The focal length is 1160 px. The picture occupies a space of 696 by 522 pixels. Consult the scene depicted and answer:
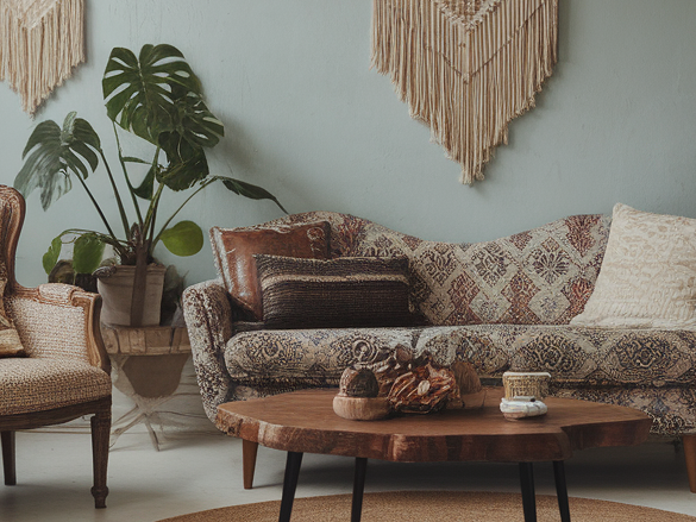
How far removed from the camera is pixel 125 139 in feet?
15.8

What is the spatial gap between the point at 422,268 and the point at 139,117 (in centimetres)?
122

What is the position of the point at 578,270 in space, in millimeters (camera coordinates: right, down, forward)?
(879, 36, 4390)

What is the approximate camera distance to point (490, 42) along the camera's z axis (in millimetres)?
4614

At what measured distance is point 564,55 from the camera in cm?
462

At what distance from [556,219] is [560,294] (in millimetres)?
421

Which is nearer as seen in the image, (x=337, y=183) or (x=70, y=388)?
(x=70, y=388)

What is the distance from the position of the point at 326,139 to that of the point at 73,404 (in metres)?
1.71

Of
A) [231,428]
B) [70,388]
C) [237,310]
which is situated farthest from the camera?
[237,310]

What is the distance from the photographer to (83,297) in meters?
3.75

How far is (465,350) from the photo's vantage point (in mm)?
3778

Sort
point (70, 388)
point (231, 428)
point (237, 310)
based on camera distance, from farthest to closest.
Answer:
point (237, 310) → point (70, 388) → point (231, 428)

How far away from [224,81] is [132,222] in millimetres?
699

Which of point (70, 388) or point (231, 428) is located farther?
point (70, 388)

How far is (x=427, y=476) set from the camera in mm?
3994

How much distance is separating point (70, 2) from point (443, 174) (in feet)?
5.47

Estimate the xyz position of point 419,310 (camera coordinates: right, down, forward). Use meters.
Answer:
(0.27, 0.19, 4.45)

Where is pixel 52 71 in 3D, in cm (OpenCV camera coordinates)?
(-121, -78, 479)

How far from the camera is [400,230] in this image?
15.5ft

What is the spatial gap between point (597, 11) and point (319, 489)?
221 cm

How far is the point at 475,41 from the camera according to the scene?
15.2ft

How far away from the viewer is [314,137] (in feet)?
15.5

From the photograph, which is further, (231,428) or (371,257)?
(371,257)
